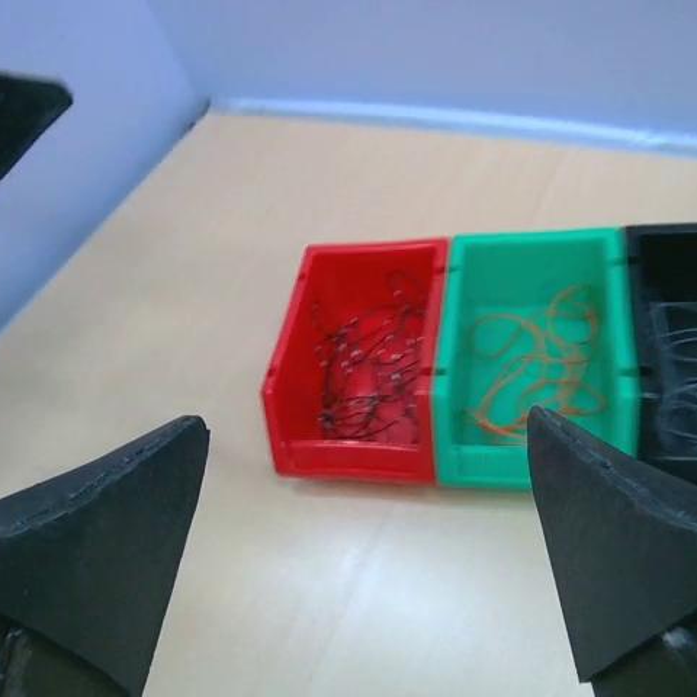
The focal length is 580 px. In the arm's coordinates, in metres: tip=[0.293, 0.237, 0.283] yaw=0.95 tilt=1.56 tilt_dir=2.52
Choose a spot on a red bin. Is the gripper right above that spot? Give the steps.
Red bin: at (346, 453)
Spot straight below the gripper: (485, 647)
Offset right in the image ≈ -0.076 m
Offset up in the image ≈ 0.118 m
Image right, in the arm's axes = (cos(yaw), sin(yaw)) = (cos(0.95), sin(0.95)) = (0.582, 0.813)
Image up, in the arm's axes = (-sin(yaw), cos(yaw)) = (-0.813, 0.582)
Move = offset right * image right + offset up * image up = -0.076 * (0.582, 0.813) + 0.118 * (-0.813, 0.582) = (-0.140, 0.007) m
Goal = tip + move = (0.293, 0.237) + (-0.140, 0.007) = (0.153, 0.244) m
Distance to move = sqrt((-0.140)^2 + 0.007^2) = 0.140 m
Lined up (within 0.02 m)? 0.140 >= 0.02, so no
